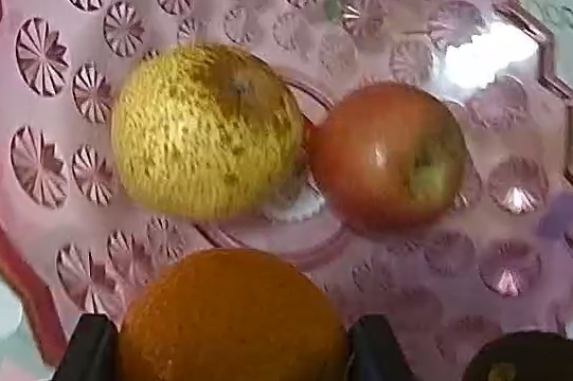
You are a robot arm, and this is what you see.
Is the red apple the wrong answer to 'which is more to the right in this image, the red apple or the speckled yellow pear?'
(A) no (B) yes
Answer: A
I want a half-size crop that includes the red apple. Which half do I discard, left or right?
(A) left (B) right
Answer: A
